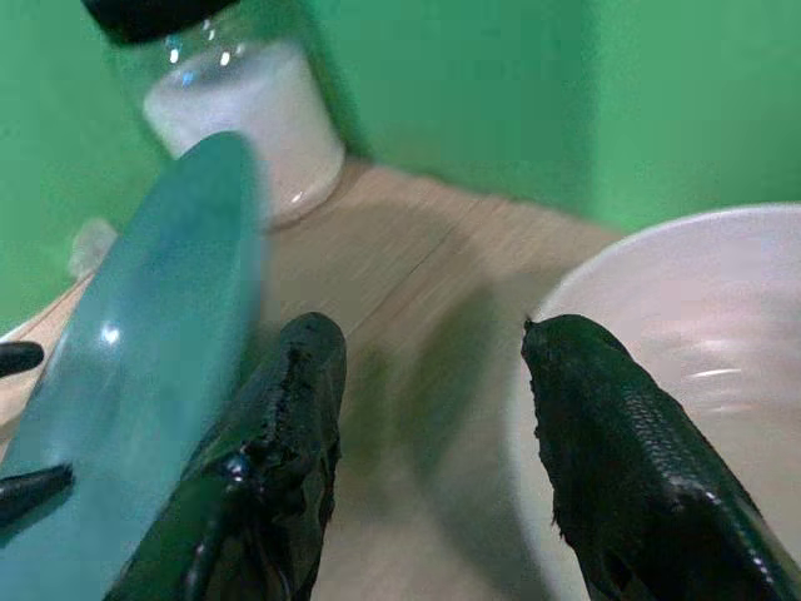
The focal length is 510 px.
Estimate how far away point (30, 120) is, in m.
0.321
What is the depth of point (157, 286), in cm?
26.7
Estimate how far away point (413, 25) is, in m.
0.262
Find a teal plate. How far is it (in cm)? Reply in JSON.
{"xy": [138, 328], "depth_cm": 27.1}
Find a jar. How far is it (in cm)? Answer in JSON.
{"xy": [207, 68], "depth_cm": 28.2}
